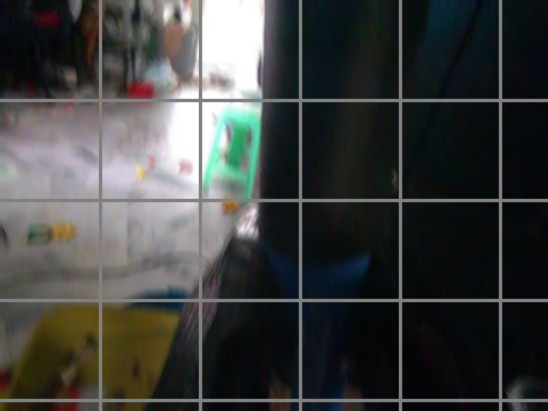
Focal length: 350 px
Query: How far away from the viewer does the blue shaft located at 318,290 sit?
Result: Approx. 6.7 cm.
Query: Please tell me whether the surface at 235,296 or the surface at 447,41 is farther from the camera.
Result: The surface at 447,41.
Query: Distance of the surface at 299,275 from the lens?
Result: Approx. 6.6 cm.
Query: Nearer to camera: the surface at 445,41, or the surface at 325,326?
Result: The surface at 325,326.
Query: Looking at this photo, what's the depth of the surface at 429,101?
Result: Approx. 59.0 cm.
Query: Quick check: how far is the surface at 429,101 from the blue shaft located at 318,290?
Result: Approx. 61.1 cm.
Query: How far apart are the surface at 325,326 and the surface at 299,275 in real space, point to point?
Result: Approx. 1.3 cm.
